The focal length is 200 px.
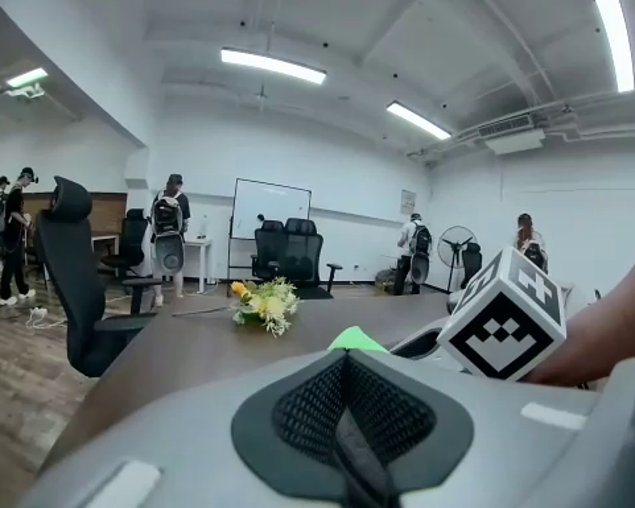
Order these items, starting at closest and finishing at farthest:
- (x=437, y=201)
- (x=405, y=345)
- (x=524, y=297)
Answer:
1. (x=524, y=297)
2. (x=405, y=345)
3. (x=437, y=201)

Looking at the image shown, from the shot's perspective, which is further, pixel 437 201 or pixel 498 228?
pixel 437 201

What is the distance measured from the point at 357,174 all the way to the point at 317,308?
352.5 centimetres

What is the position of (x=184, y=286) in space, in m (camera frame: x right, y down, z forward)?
(-2.006, 0.487, 2.742)

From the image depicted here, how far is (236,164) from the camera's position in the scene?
9.818 ft

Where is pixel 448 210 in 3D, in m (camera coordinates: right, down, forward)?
(2.811, -0.963, 3.710)

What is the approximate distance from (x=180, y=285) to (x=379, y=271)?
357.0 cm

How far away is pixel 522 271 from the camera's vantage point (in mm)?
95

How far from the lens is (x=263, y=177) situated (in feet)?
10.342

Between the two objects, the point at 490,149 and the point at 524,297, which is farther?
the point at 490,149

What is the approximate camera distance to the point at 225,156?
2.917 metres

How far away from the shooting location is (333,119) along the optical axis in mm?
3116

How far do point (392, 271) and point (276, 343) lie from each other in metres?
4.096

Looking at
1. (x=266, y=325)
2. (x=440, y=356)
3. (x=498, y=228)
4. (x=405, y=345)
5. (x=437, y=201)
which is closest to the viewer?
(x=440, y=356)

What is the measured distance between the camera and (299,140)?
322.2 centimetres

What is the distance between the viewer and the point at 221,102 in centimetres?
271.9

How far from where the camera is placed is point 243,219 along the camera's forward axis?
2.863 m

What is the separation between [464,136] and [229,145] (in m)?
3.968

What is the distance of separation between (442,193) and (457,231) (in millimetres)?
1292

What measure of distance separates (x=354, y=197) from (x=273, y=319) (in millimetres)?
3522

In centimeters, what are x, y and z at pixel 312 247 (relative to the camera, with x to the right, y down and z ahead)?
(-5.6, -6.9, 207.7)

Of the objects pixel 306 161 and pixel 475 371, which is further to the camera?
pixel 306 161

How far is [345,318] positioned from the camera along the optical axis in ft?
1.891
